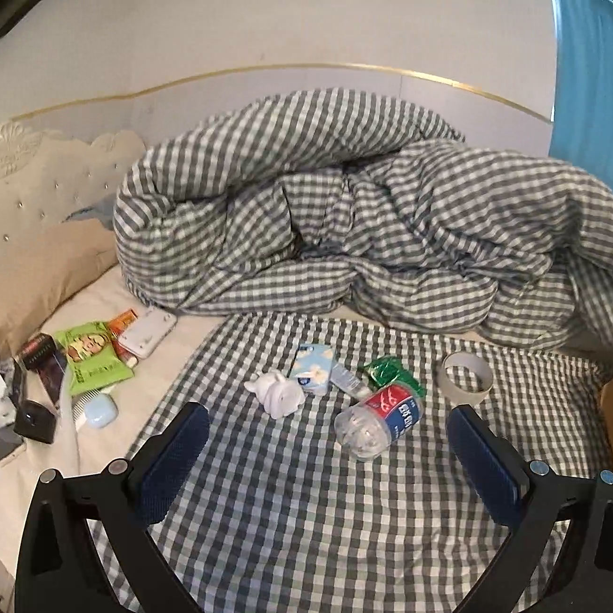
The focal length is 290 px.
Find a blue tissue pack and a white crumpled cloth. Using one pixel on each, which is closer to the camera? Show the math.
Blue tissue pack: pixel (314, 369), depth: about 37.9 cm
White crumpled cloth: pixel (278, 395), depth: about 32.5 cm
Compare the depths: 32.5 < 37.9
Closer to the camera: white crumpled cloth
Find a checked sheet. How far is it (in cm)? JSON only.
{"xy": [292, 509], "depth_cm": 24.6}
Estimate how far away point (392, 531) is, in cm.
23.0
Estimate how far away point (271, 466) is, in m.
0.28
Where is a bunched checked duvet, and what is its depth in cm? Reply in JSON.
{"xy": [362, 212], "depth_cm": 42.8}
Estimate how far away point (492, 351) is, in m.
0.43
